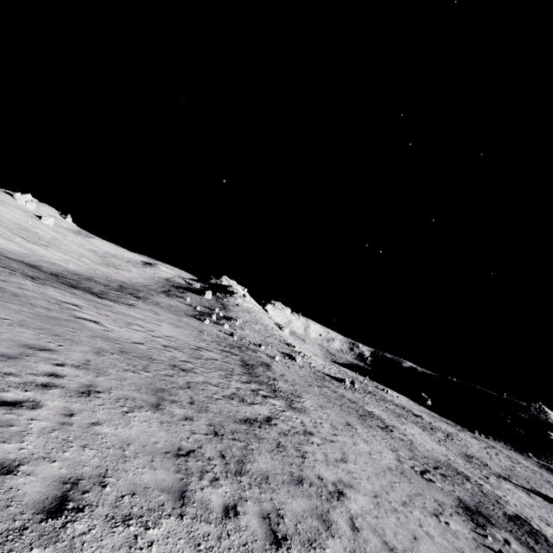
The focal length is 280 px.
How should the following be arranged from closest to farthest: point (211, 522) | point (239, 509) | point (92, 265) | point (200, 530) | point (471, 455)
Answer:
point (200, 530), point (211, 522), point (239, 509), point (471, 455), point (92, 265)

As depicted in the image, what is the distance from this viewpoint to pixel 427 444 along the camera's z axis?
99.2 ft

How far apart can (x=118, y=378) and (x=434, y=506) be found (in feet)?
48.7

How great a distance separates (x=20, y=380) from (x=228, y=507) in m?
5.62

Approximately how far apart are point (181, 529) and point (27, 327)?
31.1 feet

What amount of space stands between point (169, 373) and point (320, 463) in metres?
7.87

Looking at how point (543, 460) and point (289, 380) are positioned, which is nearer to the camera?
point (289, 380)

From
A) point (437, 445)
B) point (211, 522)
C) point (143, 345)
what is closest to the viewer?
point (211, 522)

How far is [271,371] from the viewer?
31.9 m

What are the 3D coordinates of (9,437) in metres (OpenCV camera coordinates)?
(-4.52, 2.73, 4.68)

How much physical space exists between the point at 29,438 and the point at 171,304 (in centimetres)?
6036

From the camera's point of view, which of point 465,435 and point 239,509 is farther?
point 465,435

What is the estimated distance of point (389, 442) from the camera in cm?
2214

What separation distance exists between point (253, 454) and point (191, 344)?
57.4 feet

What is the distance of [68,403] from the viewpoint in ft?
21.7

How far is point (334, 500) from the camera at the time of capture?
344 inches

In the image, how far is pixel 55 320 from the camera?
12.6m

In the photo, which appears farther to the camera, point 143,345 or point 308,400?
point 308,400

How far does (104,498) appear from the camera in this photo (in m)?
4.45

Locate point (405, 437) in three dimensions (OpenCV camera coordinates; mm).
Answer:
(13183, 16446, 28219)

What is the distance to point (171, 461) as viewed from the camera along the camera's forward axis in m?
6.44

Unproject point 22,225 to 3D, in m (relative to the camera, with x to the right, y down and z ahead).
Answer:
(-56.51, -11.42, 61.41)

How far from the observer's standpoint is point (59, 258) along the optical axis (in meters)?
51.8
